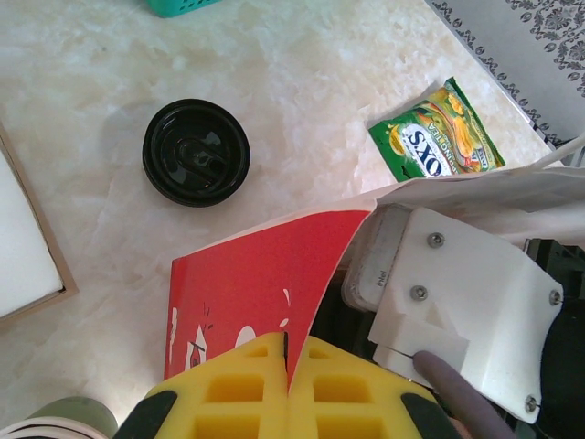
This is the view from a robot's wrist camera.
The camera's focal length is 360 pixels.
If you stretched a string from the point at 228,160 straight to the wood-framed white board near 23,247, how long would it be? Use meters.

Approx. 0.168 m.

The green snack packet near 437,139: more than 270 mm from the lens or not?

Yes.

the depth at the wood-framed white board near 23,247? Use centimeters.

Approx. 23.2 cm.

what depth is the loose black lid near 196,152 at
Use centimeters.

Approx. 31.8 cm.

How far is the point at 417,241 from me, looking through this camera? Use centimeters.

Approx. 12.0 cm.

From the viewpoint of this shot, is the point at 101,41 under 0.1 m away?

No.

